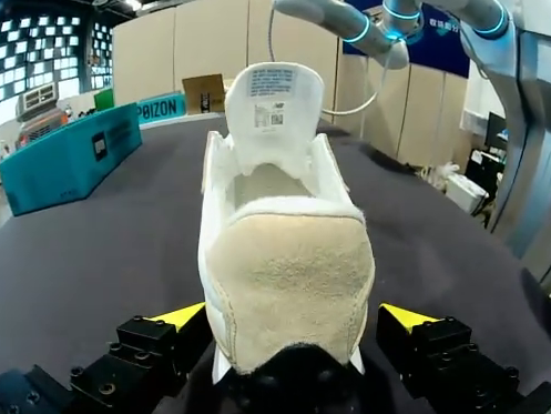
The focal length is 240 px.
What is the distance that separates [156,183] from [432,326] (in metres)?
0.413

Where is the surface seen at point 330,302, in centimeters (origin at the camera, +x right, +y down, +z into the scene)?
(1.4, 2.5, 5.7)

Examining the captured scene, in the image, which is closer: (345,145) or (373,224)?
(373,224)

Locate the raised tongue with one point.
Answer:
[274, 97]

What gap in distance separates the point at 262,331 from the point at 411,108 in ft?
8.633

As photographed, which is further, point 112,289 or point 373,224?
point 373,224

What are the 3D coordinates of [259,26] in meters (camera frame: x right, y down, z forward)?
(-0.184, -1.657, 1.678)

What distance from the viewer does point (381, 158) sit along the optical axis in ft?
1.553

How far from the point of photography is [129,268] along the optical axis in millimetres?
200

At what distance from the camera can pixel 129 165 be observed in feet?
1.524

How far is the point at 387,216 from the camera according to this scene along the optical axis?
27.1cm

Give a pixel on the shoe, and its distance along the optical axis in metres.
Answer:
(282,269), 0.055 metres

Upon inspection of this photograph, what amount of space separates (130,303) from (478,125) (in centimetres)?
317.3

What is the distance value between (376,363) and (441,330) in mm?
85

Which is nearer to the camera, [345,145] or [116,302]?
[116,302]

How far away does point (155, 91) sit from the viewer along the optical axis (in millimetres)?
2034

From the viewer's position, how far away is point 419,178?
385 mm

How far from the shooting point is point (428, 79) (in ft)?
5.835

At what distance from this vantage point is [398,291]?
0.173m
